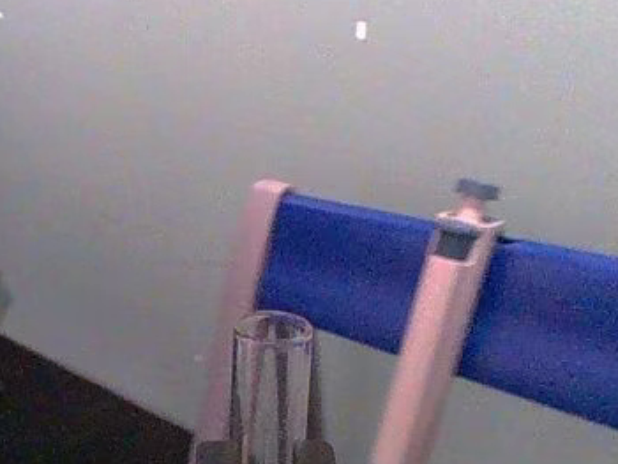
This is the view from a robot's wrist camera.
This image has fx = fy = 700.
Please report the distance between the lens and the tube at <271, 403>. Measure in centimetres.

13.8cm

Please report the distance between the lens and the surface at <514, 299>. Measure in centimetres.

32.4cm

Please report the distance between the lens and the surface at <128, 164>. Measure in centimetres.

63.6cm

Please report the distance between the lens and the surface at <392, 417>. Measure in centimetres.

31.9cm

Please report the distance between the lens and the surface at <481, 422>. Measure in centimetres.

47.7cm

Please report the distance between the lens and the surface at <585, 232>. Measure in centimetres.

41.9cm

